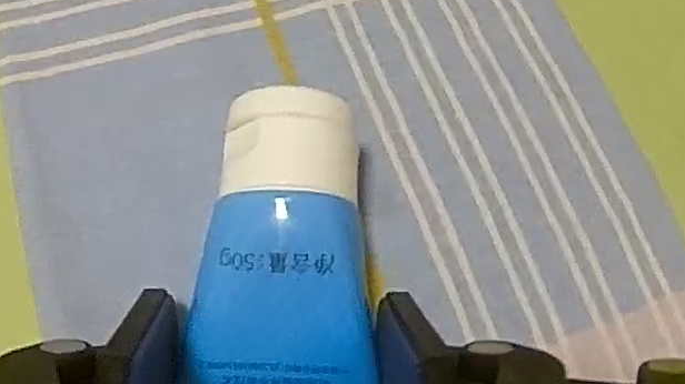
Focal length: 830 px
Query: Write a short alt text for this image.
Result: A robot gripper positioned around a blue and white tube on striped fabric.
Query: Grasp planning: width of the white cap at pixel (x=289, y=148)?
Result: 2.6 cm
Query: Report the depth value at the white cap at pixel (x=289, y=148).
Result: 15.9 cm
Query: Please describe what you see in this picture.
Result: A blue tube with a white flip-top lid lies on a grayish-blue cloth patterned with pale stripes and a yellow line. Dark gripper fingers reach in from the bottom on both sides of the tube. Green areas show at the left edge and upper right.
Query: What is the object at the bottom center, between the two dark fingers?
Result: It is a blue plastic squeeze tube with dark printed text, some of it in Chinese.
